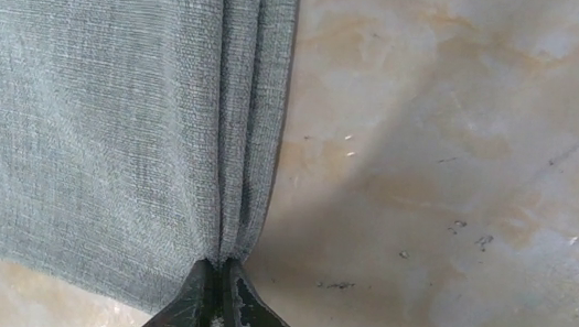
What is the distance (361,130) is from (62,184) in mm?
113

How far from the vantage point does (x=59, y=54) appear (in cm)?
16.0

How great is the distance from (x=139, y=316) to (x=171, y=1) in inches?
4.31

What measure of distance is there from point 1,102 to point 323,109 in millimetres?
131

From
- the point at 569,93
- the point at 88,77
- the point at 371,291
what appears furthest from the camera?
the point at 88,77

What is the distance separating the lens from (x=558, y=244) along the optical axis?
0.376 ft

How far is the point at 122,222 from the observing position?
0.527ft

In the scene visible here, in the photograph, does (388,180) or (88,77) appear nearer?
(388,180)

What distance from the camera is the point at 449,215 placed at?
0.123 m

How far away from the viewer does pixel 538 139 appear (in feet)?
0.373

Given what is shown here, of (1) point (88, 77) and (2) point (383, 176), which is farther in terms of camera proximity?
(1) point (88, 77)

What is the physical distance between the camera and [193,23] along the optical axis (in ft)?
0.430

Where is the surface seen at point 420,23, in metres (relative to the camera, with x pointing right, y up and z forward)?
(0.030, 0.033, 0.119)

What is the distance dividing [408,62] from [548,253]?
0.055 m

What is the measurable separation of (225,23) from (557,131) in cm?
8.5

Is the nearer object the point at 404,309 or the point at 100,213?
the point at 404,309

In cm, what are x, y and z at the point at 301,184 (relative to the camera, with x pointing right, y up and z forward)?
(0.3, -0.6, 13.6)

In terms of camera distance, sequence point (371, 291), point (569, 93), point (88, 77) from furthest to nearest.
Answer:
point (88, 77) → point (371, 291) → point (569, 93)

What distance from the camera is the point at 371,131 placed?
0.127 metres

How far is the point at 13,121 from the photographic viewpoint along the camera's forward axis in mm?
176

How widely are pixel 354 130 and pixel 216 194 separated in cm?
4.4

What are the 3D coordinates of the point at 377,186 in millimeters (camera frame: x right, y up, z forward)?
(23, -6, 128)

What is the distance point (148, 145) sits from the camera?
152 mm
